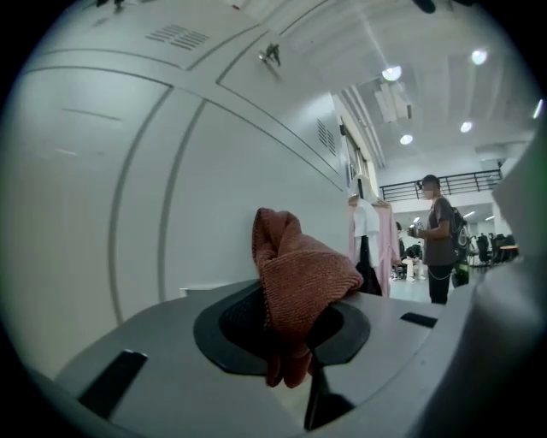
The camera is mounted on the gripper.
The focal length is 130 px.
closer to camera: pixel (315, 246) or pixel (332, 238)?
a: pixel (332, 238)
b: pixel (315, 246)
b: pixel (315, 246)
Give the depth of pixel (318, 238) relative to the camera.
a: 11.1 inches
b: 6.5 inches
c: 3.8 inches
b: 6.5 inches
Depth-wise, pixel (316, 104) or pixel (223, 299): which comes first?
a: pixel (316, 104)
b: pixel (223, 299)
b: pixel (223, 299)
